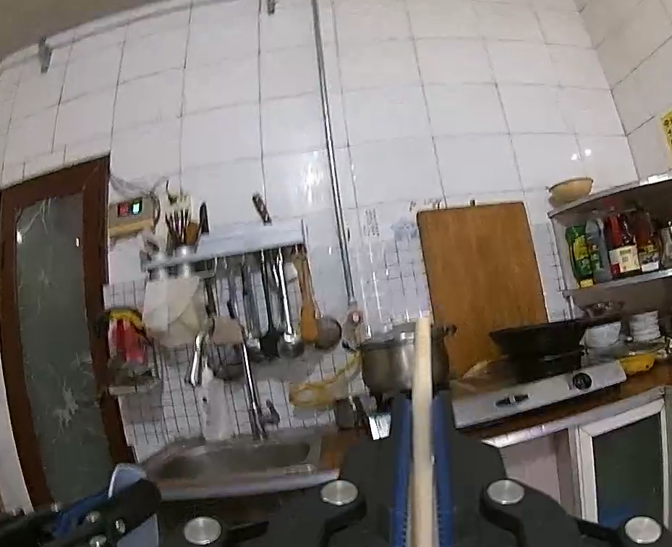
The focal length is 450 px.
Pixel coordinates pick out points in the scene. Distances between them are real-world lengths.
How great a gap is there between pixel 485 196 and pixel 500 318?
1.535 ft

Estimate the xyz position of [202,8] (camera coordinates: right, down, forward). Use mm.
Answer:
(-673, -1215, 1751)

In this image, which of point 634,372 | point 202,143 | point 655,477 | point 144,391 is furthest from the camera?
point 202,143

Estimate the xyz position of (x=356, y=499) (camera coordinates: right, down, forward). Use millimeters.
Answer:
(2, 41, 75)

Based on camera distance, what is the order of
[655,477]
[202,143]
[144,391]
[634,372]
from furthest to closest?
[202,143] > [144,391] > [634,372] > [655,477]

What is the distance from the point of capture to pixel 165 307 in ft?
4.483

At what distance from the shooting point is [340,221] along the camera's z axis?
1571 millimetres

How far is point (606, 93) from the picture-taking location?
5.577ft

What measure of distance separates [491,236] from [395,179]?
414 mm

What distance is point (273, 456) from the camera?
1.122 metres

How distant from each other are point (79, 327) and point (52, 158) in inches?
29.47

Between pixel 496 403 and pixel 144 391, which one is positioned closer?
pixel 496 403

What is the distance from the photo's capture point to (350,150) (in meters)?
1.629

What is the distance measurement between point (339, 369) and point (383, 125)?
91.8 cm

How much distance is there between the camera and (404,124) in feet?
5.414

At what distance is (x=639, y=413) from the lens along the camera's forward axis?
915 mm

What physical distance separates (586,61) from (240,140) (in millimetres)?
1632

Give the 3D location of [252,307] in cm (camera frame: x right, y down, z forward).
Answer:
(-28.2, 11.2, 148.5)

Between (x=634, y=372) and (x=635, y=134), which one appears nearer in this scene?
(x=634, y=372)

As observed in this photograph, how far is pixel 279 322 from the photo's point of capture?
4.719ft

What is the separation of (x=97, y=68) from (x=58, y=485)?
1.810 metres

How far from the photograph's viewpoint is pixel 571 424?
3.013 ft

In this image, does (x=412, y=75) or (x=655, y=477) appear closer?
(x=655, y=477)
